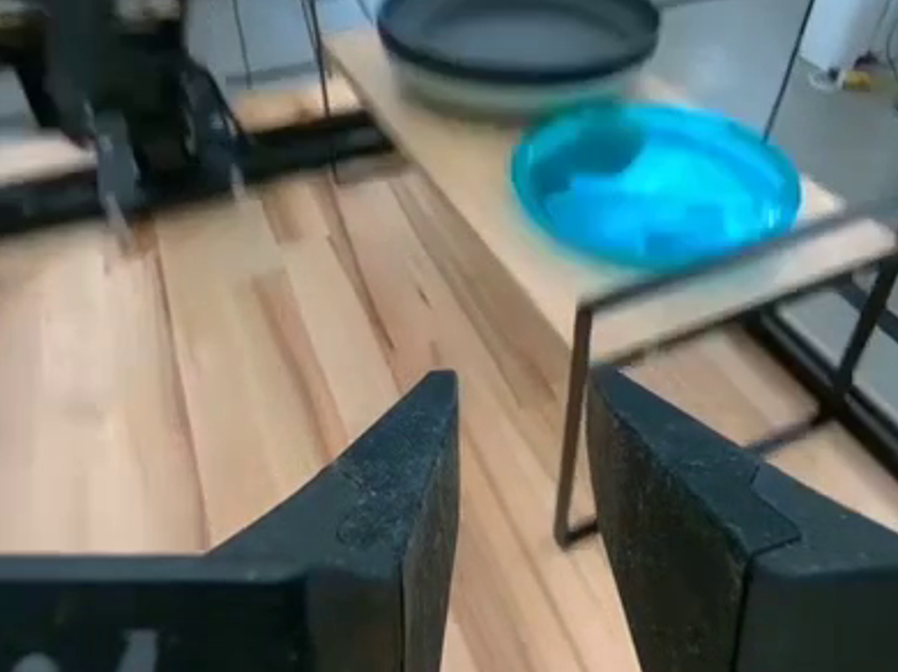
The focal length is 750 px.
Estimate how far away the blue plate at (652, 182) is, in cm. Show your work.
Actual size ≈ 15.4 cm
Edge pixels: (514, 186), (800, 186)
Apparent size = 800 - 514 = 286 px
Distance from the camera = focal length * actual size / apparent size = 750 * 15.4 / 286 = 40.4 cm
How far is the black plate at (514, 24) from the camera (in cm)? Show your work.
Actual size ≈ 19.0 cm
Edge pixels: (378, 25), (657, 25)
Apparent size = 657 - 378 = 279 px
Distance from the camera = focal length * actual size / apparent size = 750 * 19.0 / 279 = 51.1 cm
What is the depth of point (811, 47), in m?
2.82
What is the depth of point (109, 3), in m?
0.33
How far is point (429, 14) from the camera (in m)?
0.54
